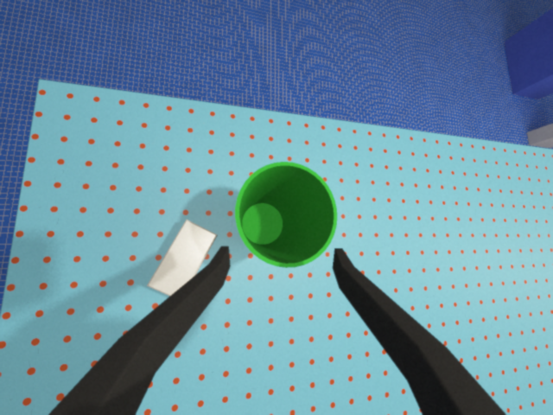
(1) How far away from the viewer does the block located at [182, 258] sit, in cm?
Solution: Somewhere near 21.8 cm.
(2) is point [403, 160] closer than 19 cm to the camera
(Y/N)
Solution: N
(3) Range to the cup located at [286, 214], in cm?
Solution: Roughly 26.3 cm.
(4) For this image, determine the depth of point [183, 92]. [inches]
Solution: 36.1 in, roughly.
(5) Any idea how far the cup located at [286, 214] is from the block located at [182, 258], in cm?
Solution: Close to 11.8 cm.
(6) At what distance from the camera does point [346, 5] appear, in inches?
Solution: 46.9 in from the camera.
